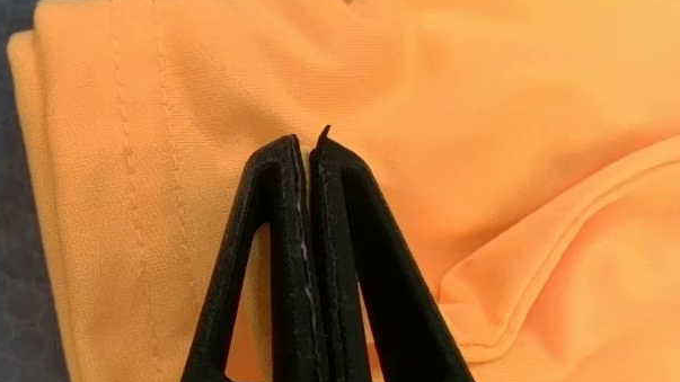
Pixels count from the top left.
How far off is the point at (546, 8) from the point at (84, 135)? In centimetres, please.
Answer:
~10.0 cm
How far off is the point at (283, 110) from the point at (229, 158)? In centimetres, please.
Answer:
~1.4 cm
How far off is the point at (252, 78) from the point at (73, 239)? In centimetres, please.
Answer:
~4.6 cm
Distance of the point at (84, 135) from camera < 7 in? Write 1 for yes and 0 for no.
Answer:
1
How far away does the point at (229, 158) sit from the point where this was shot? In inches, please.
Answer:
That's 5.6 in.
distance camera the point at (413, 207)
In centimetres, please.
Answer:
I'd estimate 15.3 cm.
